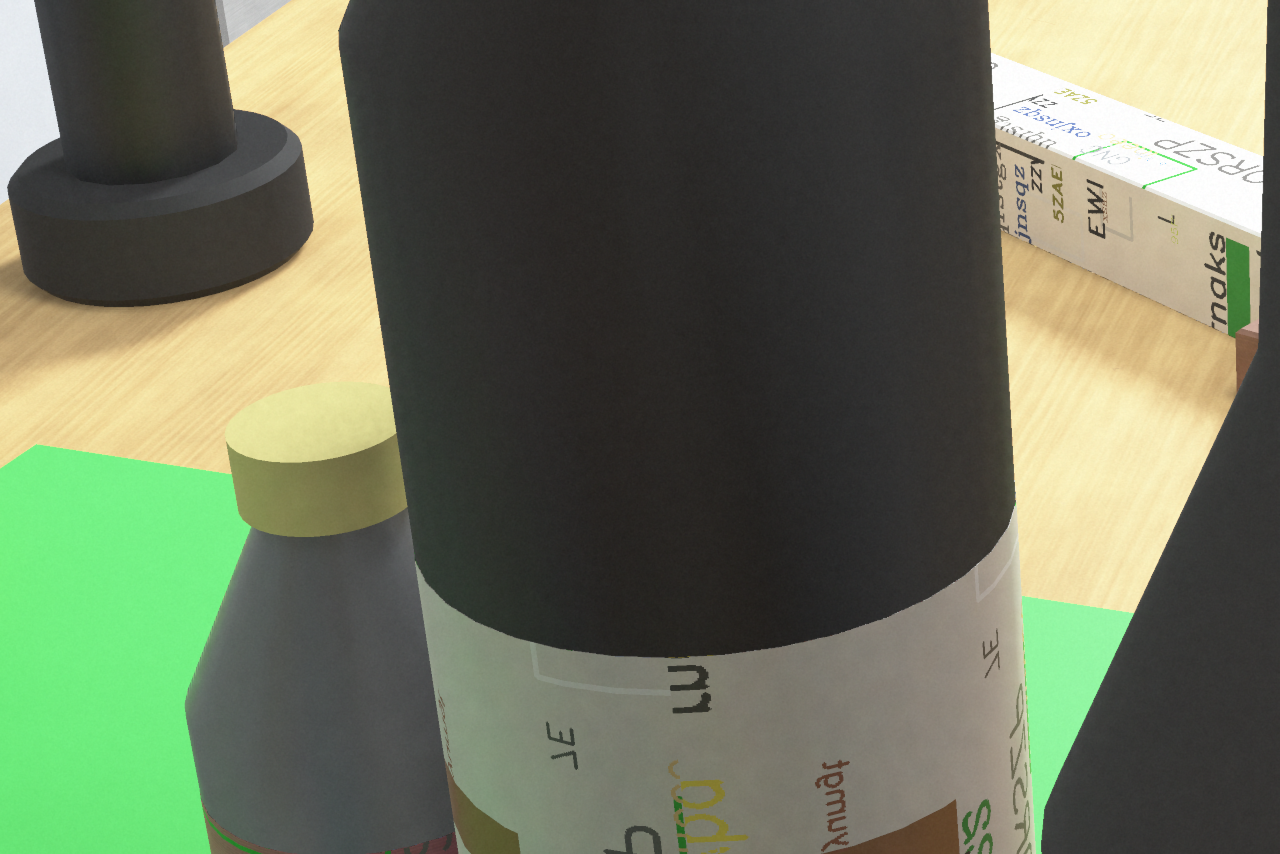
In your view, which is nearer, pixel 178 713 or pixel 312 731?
pixel 312 731

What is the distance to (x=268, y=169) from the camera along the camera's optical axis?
96.7 cm

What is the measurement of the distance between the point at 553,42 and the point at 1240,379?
1.550 feet

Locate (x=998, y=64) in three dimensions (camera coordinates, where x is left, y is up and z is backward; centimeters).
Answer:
(-11.5, 11.7, -98.1)

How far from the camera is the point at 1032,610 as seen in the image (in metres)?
0.726

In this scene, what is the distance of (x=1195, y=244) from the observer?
33.78 inches

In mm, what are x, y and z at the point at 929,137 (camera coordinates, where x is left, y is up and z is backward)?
(-37, 37, -391)

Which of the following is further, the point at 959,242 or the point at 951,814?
the point at 951,814

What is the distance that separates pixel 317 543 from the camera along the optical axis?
0.481 m

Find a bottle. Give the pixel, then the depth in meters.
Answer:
(320, 644), 0.480 meters

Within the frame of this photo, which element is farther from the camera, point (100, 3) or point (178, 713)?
point (100, 3)

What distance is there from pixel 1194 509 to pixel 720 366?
0.371ft

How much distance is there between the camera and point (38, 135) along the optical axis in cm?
133.2

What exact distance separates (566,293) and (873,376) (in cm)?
4.2

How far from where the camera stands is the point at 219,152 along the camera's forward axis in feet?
3.189

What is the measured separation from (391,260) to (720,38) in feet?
0.197

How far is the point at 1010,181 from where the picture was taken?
3.059 feet

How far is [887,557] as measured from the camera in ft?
1.335
